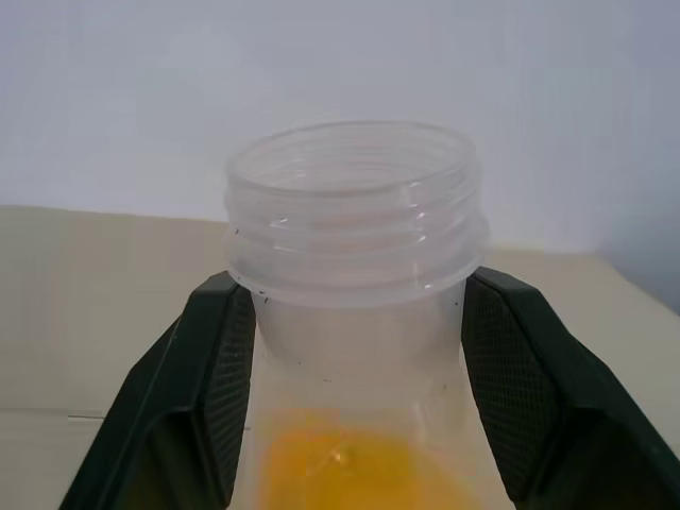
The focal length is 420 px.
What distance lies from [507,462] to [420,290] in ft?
0.11

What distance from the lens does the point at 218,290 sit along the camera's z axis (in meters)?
0.07

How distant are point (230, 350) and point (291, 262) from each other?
20mm

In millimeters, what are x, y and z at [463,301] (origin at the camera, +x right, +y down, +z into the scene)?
(25, 9, 82)

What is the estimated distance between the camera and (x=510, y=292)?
7.4 cm

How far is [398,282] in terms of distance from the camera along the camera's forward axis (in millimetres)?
79

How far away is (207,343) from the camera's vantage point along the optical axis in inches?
2.53

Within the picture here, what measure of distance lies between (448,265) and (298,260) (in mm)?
29

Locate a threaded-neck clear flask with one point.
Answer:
[357, 320]

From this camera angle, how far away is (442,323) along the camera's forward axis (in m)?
0.08

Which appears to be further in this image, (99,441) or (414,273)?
(414,273)

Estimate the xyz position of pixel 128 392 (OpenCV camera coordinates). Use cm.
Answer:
(-3.0, 2.0, 6.1)

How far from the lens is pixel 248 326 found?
76 millimetres

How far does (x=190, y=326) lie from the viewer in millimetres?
68

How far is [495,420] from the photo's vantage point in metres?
0.07
